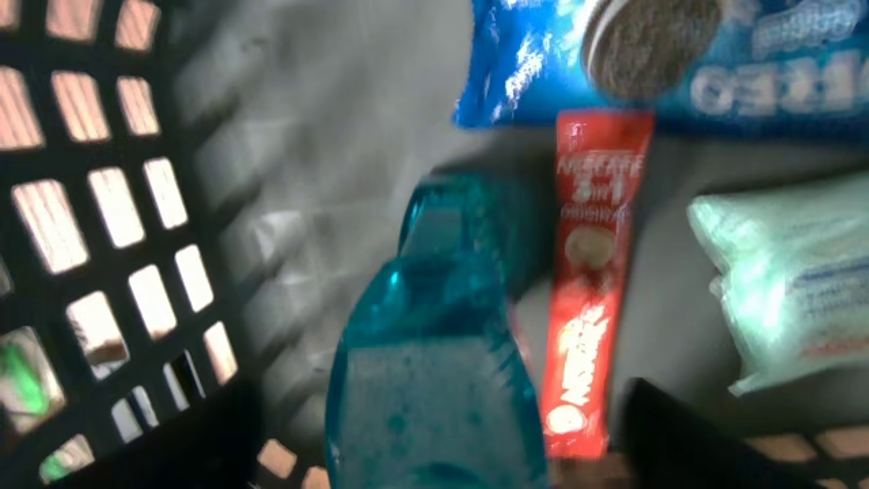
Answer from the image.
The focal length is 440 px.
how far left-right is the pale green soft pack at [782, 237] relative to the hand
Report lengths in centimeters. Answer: 13.2 centimeters to the right
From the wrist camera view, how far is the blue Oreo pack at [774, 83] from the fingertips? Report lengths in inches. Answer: 6.1 inches
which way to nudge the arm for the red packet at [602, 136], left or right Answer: Right
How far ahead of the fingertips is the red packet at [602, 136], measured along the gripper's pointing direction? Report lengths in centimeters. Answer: 8.6 centimeters
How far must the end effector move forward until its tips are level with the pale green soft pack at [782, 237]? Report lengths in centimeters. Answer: 8.1 centimeters
